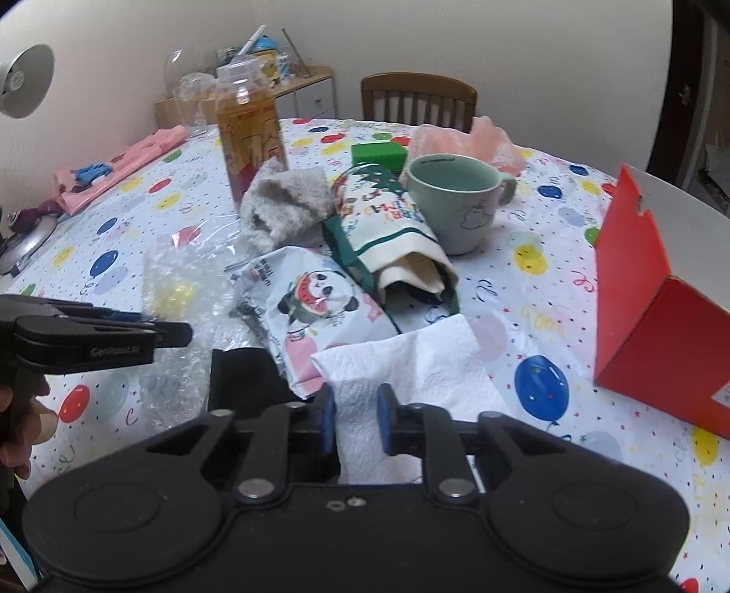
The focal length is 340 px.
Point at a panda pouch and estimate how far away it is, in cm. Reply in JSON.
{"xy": [297, 299], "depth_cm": 22.2}
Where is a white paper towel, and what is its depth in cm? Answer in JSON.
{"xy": [434, 365], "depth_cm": 20.8}
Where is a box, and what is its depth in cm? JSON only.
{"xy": [642, 324], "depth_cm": 15.4}
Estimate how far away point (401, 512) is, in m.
0.051
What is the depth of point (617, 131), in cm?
83.9
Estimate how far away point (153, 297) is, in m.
0.291
